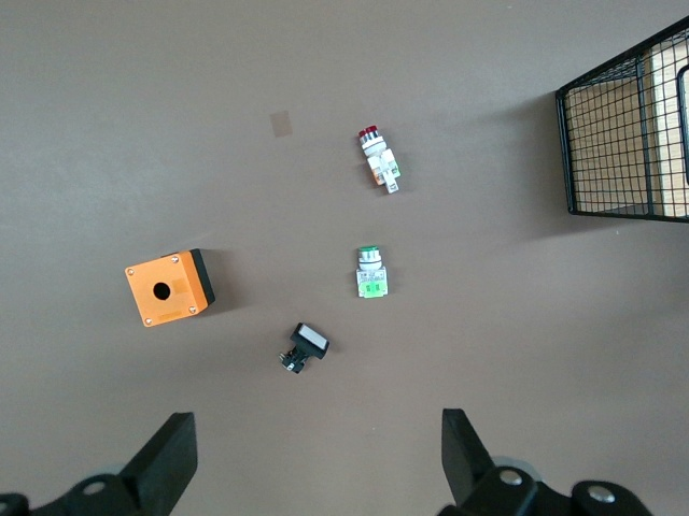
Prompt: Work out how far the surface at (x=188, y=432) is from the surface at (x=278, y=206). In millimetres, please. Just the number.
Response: 420

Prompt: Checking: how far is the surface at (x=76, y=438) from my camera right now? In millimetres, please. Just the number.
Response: 601

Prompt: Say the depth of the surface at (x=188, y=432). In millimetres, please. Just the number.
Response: 146

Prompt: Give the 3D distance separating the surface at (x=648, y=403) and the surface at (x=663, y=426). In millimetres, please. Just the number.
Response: 41

